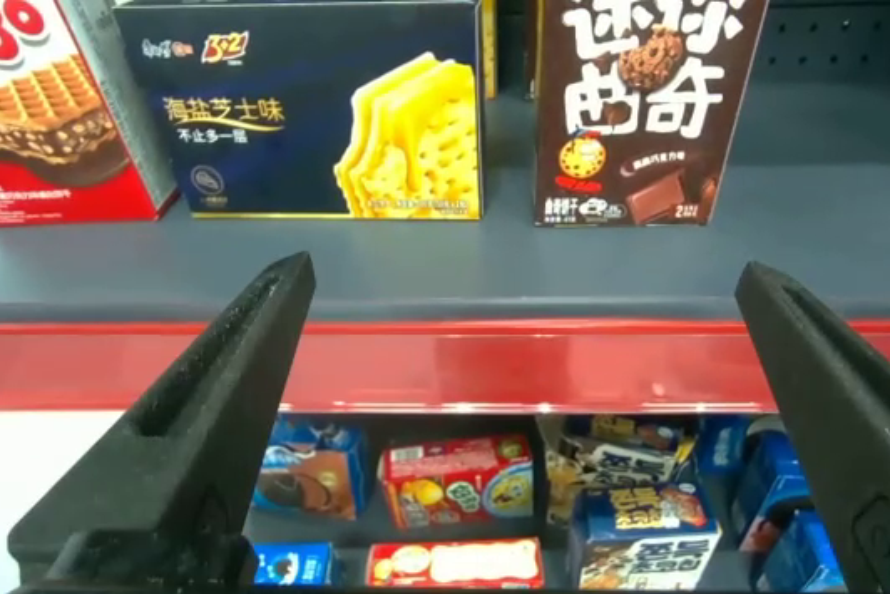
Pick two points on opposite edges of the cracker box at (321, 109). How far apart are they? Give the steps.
Physical span ≈ 15.6 cm
Edges: (153, 109), (477, 109)
Span in pixels = 477 - 153 = 324 px
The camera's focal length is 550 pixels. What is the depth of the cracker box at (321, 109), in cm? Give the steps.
Depth = focal length · physical span / span in pixels = 550 · 15.6 / 324 = 26.5 cm
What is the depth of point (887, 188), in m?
0.311
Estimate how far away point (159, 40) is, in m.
0.238
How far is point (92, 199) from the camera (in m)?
0.290
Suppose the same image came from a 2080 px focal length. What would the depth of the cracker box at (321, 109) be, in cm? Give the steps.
Depth = focal length · physical span / span in pixels = 2080 · 15.6 / 324 = 100.1 cm
